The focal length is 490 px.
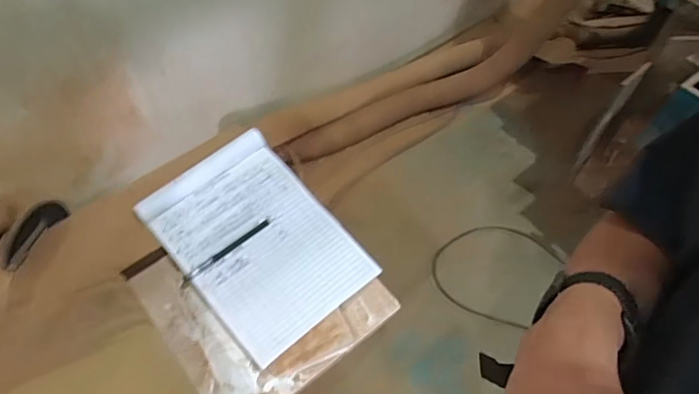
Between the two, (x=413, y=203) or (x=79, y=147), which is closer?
(x=79, y=147)

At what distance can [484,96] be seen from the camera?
2120 mm

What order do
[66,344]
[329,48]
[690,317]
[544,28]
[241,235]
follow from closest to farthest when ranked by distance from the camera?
[690,317] → [66,344] → [241,235] → [544,28] → [329,48]

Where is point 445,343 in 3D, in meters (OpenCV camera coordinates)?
(0.292, 0.444, 1.493)

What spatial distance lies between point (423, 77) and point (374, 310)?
1.573 meters

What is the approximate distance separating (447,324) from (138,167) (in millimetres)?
1100

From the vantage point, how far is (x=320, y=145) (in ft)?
6.055

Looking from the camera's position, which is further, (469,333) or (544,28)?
(544,28)

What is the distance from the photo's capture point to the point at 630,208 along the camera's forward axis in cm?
36.2

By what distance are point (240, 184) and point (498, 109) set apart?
1.660 metres

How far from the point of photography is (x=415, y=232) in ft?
5.739

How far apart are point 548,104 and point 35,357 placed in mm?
1961

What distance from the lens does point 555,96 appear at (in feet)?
6.669

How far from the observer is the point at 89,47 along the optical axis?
53.52 inches

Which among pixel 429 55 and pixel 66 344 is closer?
pixel 66 344

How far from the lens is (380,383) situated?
4.689 ft

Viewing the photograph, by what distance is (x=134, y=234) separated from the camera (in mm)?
729

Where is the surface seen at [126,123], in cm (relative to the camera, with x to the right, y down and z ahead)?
(-69.0, -22.8, 151.9)

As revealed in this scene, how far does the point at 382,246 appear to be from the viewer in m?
1.698

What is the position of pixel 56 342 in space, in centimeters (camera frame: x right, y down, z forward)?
(-31.2, 15.5, 52.4)

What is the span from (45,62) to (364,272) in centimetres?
106.8

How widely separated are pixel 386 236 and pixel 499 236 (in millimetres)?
417

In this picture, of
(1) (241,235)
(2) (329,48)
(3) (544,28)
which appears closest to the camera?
(1) (241,235)
